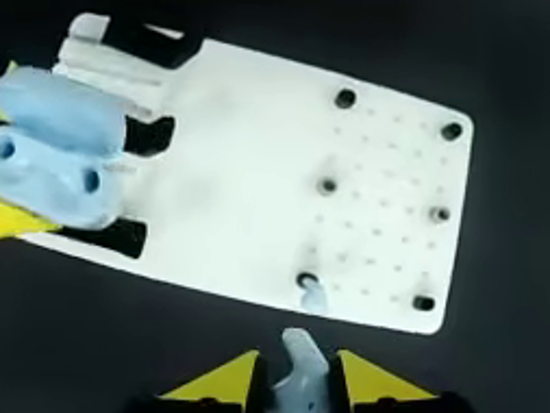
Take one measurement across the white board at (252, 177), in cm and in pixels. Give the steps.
Real size ≈ 15.8 cm
Edge pixels: (226, 294), (280, 59)
Apparent size = √((280 - 226)² + (294 - 59)²) = 241 px
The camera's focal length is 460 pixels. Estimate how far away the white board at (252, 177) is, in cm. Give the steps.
Distance from the camera = focal length × real size / apparent size = 460 × 15.8 / 241 = 30.2 cm
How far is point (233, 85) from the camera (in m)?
0.294
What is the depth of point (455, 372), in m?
0.301
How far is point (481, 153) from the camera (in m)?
0.329
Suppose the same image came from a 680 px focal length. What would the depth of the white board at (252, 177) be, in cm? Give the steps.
Distance from the camera = focal length × real size / apparent size = 680 × 15.8 / 241 = 44.6 cm
